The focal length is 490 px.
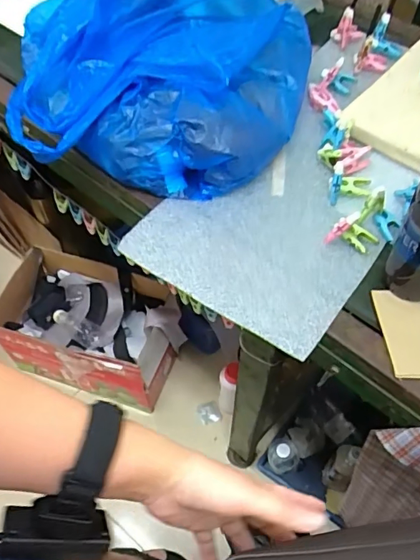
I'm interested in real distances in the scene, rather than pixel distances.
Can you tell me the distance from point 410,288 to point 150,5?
51.2cm

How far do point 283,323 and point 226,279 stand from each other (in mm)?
82

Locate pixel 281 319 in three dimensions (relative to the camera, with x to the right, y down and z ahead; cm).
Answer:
(7.6, 4.4, 52.0)

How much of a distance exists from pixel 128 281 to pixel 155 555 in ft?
2.069

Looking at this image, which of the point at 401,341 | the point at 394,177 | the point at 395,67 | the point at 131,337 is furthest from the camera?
the point at 131,337

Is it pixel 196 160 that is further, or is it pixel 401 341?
pixel 196 160

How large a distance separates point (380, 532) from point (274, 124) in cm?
51.9

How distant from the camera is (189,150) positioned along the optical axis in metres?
0.586

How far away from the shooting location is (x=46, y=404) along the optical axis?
0.284 metres

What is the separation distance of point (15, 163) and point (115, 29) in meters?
0.332

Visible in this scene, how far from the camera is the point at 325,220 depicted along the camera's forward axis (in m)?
0.619

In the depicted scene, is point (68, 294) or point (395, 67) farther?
point (68, 294)

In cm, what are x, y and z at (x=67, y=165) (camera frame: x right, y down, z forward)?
(-19.1, -15.1, 68.0)

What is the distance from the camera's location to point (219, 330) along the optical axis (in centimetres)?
125.5

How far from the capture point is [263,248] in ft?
1.928

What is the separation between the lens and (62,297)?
4.133ft

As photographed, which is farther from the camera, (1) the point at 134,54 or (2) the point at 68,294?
(2) the point at 68,294

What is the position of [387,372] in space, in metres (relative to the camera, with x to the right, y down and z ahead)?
(0.184, 0.096, 0.493)

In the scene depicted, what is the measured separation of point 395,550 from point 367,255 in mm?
354

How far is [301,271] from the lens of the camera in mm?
566

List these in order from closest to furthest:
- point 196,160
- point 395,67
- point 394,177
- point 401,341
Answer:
point 401,341, point 196,160, point 394,177, point 395,67

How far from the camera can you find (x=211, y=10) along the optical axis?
759 millimetres

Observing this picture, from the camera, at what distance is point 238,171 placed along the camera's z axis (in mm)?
607
